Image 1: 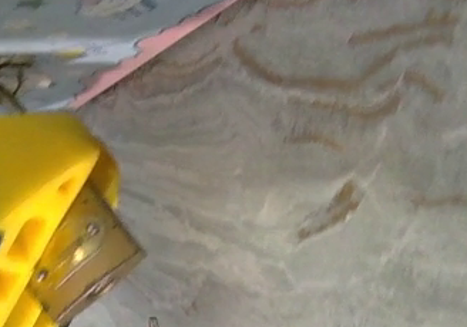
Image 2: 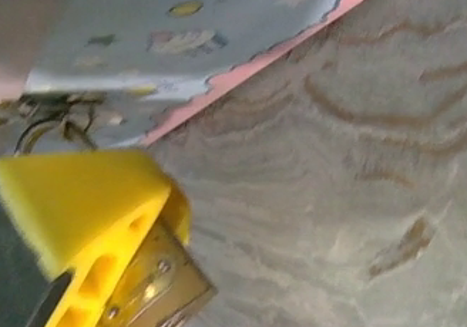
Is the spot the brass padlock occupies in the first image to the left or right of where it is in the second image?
left

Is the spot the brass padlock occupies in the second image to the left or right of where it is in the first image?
right

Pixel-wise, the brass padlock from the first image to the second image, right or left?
right

